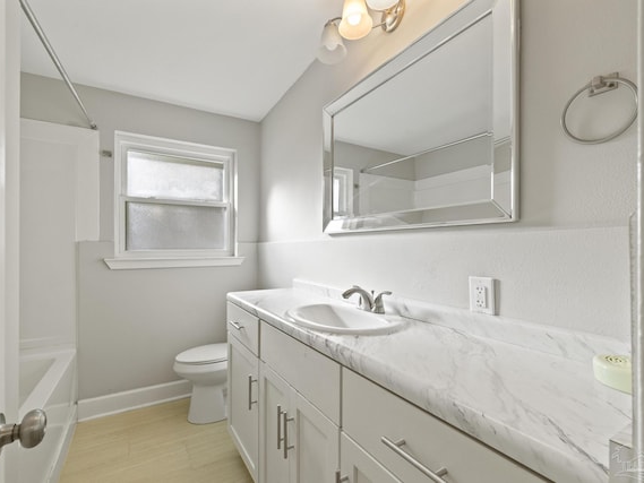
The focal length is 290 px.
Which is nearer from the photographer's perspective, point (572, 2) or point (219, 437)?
point (572, 2)

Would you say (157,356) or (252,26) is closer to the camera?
(252,26)

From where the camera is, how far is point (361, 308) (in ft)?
4.36

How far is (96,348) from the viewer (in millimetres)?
2036

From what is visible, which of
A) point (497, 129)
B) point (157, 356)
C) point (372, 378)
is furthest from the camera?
point (157, 356)

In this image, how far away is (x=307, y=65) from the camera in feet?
6.40

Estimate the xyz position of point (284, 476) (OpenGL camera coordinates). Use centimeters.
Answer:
(-14, -88, -109)

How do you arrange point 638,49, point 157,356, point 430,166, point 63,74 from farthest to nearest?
point 157,356 > point 63,74 > point 430,166 > point 638,49

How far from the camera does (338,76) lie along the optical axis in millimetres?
1676

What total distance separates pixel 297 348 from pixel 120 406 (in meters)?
1.92

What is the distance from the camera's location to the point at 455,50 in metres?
1.07

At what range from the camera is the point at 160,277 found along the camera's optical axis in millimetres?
2259

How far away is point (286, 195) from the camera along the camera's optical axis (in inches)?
86.8

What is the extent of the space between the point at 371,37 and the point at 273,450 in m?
1.91

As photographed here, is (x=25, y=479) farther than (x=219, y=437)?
No

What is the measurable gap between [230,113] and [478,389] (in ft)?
8.63

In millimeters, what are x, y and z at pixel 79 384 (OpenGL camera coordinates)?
(-1670, -982, -1977)

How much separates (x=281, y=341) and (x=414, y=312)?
533mm

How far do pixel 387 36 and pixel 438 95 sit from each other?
17.8 inches

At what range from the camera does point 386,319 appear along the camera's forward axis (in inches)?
45.5

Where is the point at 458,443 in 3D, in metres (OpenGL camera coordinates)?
(0.24, -0.36, -0.53)

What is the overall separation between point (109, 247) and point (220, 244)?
0.81 m

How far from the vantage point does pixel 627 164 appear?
27.5 inches
